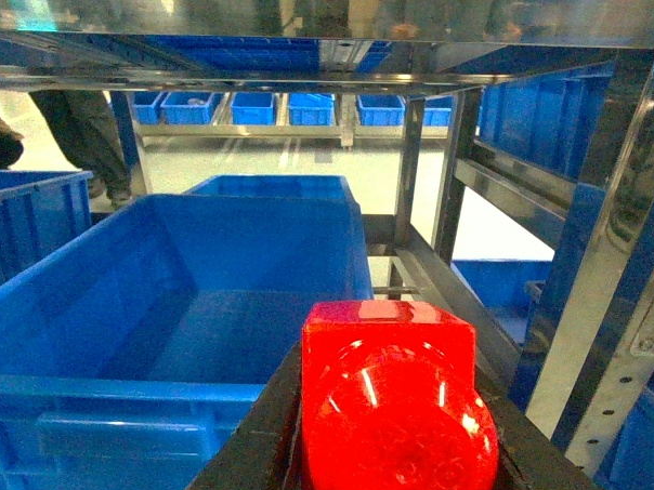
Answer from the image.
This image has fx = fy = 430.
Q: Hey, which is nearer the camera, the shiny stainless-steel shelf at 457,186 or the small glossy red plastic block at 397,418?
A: small glossy red plastic block
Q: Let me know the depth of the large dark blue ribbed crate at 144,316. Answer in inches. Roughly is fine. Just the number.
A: 25
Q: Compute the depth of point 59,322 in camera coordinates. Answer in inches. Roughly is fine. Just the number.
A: 17
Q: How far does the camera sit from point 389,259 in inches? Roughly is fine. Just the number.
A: 42
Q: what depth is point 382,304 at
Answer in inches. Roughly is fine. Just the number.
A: 4
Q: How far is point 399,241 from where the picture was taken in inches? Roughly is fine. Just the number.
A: 42
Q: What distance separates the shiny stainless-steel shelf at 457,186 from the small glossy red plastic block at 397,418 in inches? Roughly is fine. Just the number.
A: 40
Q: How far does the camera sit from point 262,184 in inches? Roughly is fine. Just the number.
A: 44
